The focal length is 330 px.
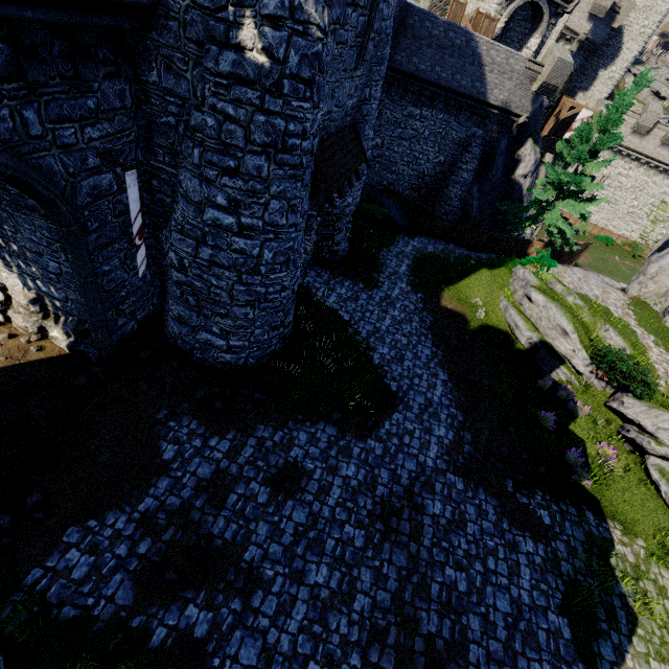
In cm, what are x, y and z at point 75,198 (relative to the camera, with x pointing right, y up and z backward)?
(-563, 297, -728)

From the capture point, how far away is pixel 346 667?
7.00 meters

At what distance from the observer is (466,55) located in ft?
61.6

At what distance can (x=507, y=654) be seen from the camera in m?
7.71

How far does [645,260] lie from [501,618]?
45601 mm

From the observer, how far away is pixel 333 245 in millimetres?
17359

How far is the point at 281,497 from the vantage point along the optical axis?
902 cm

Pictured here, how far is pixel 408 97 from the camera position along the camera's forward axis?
20156 millimetres

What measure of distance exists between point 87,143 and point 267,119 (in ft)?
12.4

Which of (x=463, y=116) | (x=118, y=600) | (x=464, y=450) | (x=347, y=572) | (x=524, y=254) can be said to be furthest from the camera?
(x=524, y=254)

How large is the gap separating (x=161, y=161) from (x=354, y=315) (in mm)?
9300

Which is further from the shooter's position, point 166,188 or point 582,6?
point 582,6

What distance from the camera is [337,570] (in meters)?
8.20

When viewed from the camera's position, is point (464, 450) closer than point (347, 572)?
No

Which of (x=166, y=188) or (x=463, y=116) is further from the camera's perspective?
(x=463, y=116)

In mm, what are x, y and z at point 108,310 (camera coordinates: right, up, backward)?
(-6581, 684, -9727)

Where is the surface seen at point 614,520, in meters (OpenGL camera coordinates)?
(9.49, -6.30, -11.35)

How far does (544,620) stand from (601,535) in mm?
3617

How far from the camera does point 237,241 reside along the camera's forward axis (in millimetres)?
8562

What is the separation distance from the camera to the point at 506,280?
19484mm

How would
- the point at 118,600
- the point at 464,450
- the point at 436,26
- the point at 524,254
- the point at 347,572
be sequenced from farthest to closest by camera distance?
the point at 524,254 > the point at 436,26 > the point at 464,450 > the point at 347,572 > the point at 118,600

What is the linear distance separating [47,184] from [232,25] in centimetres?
463

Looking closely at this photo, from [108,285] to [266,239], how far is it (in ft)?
15.3
